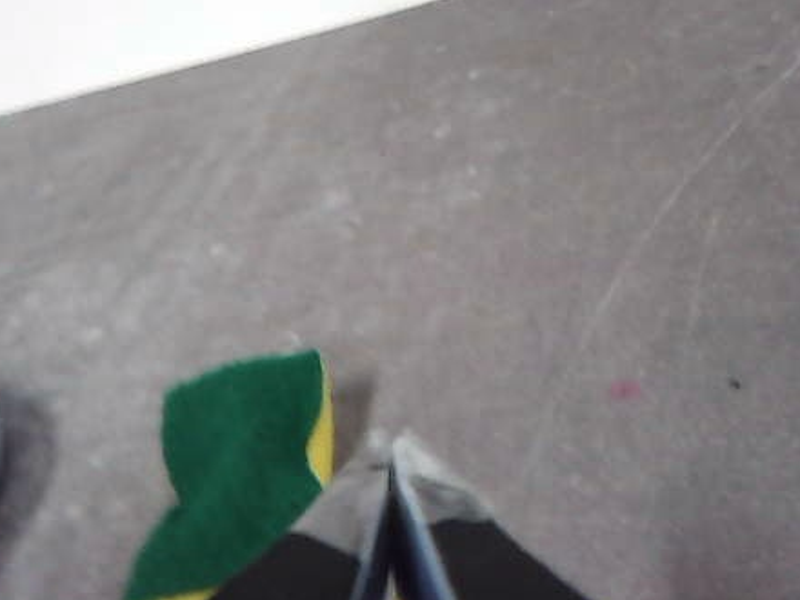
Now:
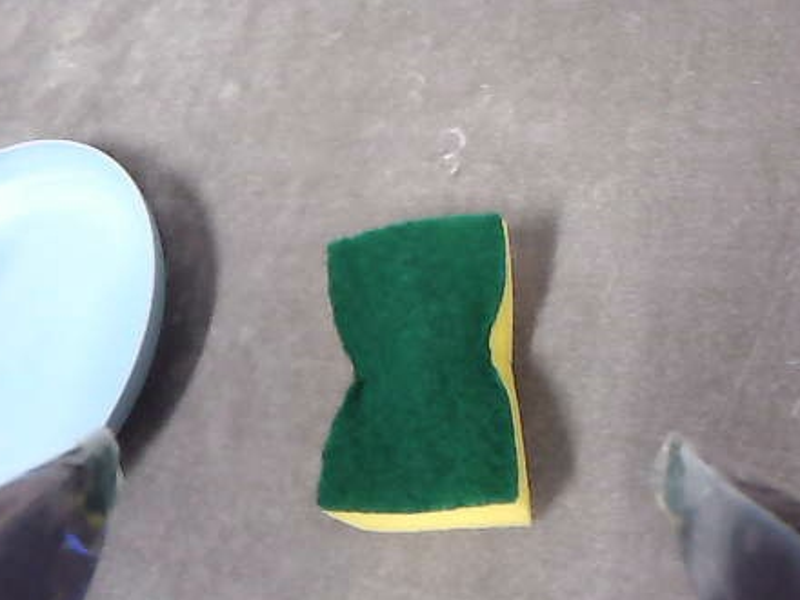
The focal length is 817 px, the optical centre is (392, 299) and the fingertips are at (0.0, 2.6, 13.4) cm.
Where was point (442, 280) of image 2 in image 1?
[266, 399]
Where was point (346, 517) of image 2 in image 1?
out of view
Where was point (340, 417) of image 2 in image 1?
[158, 530]
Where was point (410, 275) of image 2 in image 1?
[237, 398]
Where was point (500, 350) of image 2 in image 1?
[319, 460]
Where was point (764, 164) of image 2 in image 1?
[532, 326]
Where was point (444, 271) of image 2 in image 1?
[268, 392]
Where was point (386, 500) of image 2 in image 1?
[194, 576]
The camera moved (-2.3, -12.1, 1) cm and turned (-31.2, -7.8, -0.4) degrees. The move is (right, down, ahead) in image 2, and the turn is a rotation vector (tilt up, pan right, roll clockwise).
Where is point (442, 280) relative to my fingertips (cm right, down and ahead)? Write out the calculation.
Match in image 1: (266, 399)
Lens distortion: small
With the camera's turn undone = (266, 399) rotated by (31.2, 7.8, 0.4) degrees = (376, -68)
Parallax in y = -68 - 280 = -348 px
Pixels from centre = -68 - 299 = -367 px
Depth = (focal length * move down - pixels from centre * move ahead) / parallax = (817 * (-12.1) - (-367) * 1) / (-348) = (-9885.7 - (-367)) / (-348) = -9518.7 / (-348) = 27.4 cm
Right of the camera = (x - centre x) * depth / focal length = (442 - 392) * 27.4 / 817 = 1.7 cm
Down from the camera = (y - centre y) * depth / focal length = (280 - 299) * 27.4 / 817 = -0.6 cm
From the fingertips = (right, down, depth) - fingertips = (1.7, -0.6, 27.4) - (0.0, 2.6, 13.4) = (1.7, -3.2, 14.0) cm
Is that point where the fingertips would close? no
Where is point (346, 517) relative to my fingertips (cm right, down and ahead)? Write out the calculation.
Match in image 1: out of view, so can't triangulate
Estimated depth ~ 26.5 cm
Right of the camera = (x - centre x) * depth / focal length = (346 - 392) * 26.5 / 817 = -1.5 cm
Down from the camera = (y - centre y) * depth / focal length = (517 - 299) * 26.5 / 817 = 7.1 cm
From the fingertips = (right, down, depth) - fingertips = (-1.5, 7.1, 26.5) - (0.0, 2.6, 13.4) = (-1.5, 4.5, 13.1) cm
Is that point where the fingertips would close? no
